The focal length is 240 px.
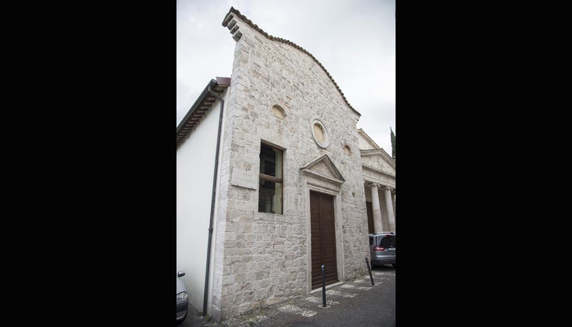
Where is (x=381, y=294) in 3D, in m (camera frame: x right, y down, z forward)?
(2.43, 3.33, 6.13)

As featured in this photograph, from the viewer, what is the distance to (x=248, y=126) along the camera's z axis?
6.05 meters

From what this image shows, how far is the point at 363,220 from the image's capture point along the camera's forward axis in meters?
9.45

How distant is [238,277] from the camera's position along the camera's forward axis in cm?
496

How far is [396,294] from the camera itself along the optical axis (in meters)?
1.07

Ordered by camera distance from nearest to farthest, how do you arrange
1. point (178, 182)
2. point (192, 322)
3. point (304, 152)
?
point (192, 322) → point (304, 152) → point (178, 182)

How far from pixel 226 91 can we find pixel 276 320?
17.7 ft

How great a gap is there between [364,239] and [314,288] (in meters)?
3.48

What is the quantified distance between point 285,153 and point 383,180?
9542 mm

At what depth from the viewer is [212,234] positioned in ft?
17.7

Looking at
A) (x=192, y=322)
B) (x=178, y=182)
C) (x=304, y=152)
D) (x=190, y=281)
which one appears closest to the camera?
(x=192, y=322)

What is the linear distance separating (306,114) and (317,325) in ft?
19.5

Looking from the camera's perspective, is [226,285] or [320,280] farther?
[320,280]

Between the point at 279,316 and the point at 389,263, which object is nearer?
the point at 279,316

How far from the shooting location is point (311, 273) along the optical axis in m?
6.65

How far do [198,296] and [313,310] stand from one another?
2.62 m

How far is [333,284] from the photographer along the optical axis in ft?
24.2

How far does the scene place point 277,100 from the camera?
7.11 meters

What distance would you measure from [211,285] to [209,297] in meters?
0.25

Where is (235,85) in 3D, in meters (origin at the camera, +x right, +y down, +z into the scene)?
(-1.27, -1.95, 6.07)

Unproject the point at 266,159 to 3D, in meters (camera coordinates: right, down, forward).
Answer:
(-0.59, -0.12, 7.18)

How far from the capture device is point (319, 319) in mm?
4547

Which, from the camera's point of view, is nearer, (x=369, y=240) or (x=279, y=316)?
(x=279, y=316)
